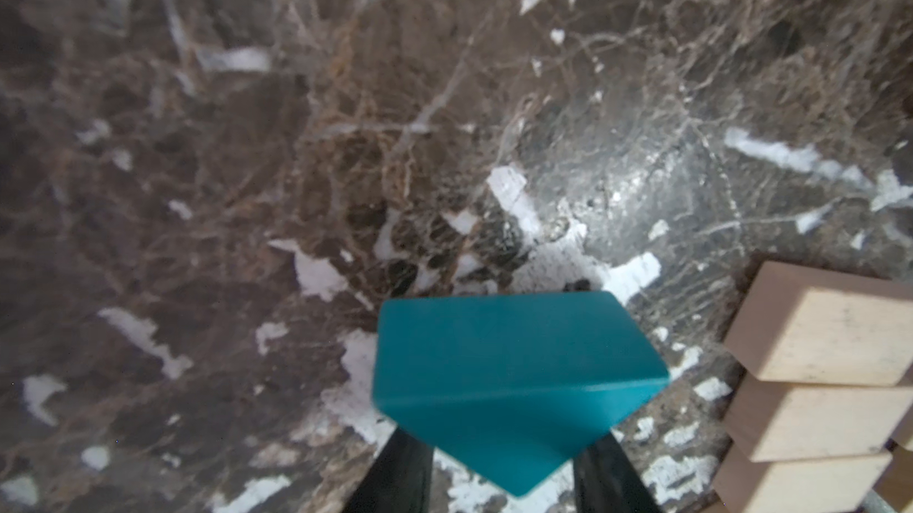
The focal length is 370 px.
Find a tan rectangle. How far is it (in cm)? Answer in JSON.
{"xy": [786, 422], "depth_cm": 11.5}
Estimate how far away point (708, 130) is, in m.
0.090
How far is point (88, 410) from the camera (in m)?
0.082
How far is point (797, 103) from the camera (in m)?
0.092
